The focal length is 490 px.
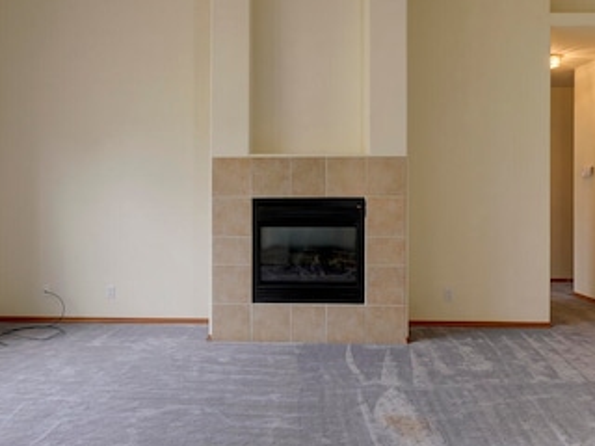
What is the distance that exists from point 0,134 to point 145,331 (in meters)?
2.20

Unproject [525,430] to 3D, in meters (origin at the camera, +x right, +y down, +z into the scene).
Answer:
(1.07, 0.97, 2.40)

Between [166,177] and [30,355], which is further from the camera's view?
[166,177]

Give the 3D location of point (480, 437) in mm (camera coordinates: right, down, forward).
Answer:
(831, 973, 2327)

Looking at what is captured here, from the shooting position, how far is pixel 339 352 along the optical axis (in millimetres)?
3612

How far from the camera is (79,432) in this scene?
2303 millimetres

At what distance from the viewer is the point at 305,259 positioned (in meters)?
3.92

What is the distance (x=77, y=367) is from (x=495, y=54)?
4.09m

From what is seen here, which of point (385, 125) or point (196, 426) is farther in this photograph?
point (385, 125)

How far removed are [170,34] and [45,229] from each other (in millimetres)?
2055

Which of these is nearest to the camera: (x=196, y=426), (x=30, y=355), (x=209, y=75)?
(x=196, y=426)

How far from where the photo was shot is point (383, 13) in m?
3.74

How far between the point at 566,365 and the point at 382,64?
2461 millimetres

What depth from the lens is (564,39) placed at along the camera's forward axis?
14.9ft

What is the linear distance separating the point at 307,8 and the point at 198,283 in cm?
250

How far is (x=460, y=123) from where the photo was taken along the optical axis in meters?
4.31

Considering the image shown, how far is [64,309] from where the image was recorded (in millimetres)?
4354

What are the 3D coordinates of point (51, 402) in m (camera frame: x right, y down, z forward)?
(-1.32, 0.95, 2.63)

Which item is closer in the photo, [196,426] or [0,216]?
[196,426]

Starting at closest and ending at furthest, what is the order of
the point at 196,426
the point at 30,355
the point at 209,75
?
1. the point at 196,426
2. the point at 30,355
3. the point at 209,75

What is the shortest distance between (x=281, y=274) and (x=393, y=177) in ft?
3.77

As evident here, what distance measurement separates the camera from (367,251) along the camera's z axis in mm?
3857

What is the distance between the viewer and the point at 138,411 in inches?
100
